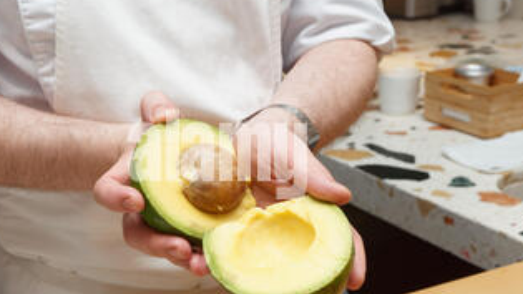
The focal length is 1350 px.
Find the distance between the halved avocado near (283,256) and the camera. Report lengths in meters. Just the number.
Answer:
1.26
